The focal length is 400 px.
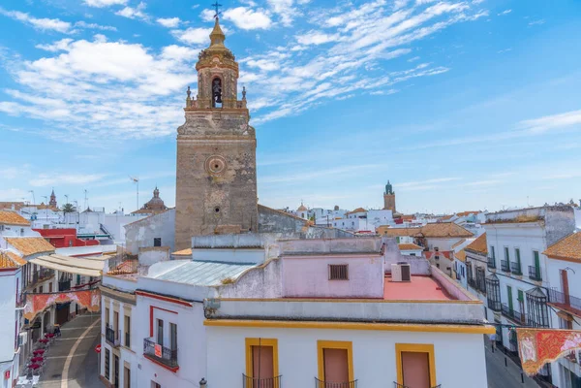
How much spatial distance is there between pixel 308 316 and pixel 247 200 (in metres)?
15.6

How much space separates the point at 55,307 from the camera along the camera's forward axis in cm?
2947

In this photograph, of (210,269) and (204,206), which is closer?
(210,269)

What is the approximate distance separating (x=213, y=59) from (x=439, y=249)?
3673cm

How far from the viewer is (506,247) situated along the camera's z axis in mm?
24672

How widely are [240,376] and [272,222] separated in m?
15.5

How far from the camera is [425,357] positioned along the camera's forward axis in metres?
9.97

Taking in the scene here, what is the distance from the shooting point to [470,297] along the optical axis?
35.9 feet

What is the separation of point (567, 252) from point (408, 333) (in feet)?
41.9

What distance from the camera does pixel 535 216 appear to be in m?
21.3

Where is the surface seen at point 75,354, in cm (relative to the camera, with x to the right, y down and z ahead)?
(-1251, 931, 2308)

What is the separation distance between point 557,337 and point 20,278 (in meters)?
20.6

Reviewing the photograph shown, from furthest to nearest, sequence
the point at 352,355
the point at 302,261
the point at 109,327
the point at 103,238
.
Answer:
the point at 103,238 > the point at 109,327 > the point at 302,261 > the point at 352,355

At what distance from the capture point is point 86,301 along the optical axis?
1986 centimetres

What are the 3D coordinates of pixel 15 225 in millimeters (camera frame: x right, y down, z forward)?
(-17468, 2003, 25281)

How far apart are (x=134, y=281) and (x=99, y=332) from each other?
1487 centimetres

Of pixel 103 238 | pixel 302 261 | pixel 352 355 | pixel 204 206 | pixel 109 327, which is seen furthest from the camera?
pixel 103 238

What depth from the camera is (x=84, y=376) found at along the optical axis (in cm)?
1955

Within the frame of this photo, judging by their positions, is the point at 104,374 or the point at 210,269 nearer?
the point at 210,269

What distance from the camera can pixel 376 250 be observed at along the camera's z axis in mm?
13469

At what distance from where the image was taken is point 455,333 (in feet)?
31.9

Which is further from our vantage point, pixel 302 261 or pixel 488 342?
pixel 488 342

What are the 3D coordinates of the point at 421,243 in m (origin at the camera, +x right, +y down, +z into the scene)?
(16.98, 6.45, 51.41)
